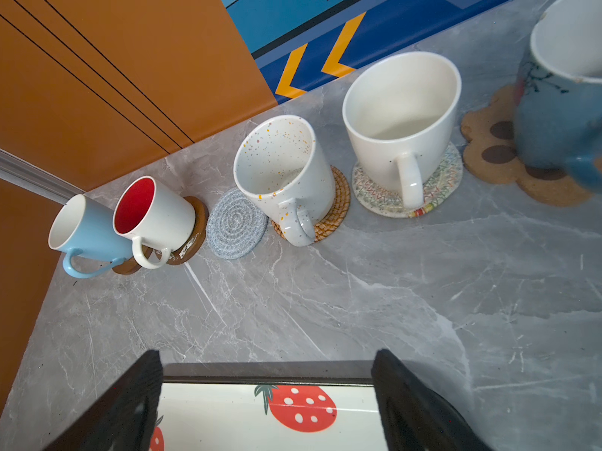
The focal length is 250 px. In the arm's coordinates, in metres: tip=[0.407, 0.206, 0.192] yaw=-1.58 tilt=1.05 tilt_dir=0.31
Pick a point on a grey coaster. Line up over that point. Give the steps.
Grey coaster: pixel (236, 222)
Going straight down, the gripper lands at: (362, 363)
Error right in the picture ≈ -0.144 m
Error up in the picture ≈ 0.169 m
Picture right, in the arm's axes = (cos(yaw), sin(yaw)) = (cos(-1.58), sin(-1.58)) = (-0.009, -1.000)
Picture up, in the arm's axes = (-sin(yaw), cos(yaw)) = (1.000, -0.009)
Move = error right × picture right + error up × picture up = -0.144 × (-0.009, -1.000) + 0.169 × (1.000, -0.009) = (0.170, 0.142) m
New position = tip + move = (0.407, 0.206) + (0.170, 0.142) = (0.577, 0.348) m
Length of the move = √(0.170² + 0.142²) = 0.222 m
Lined up before the move (within 0.02 m)? 0.222 ≥ 0.02, so no
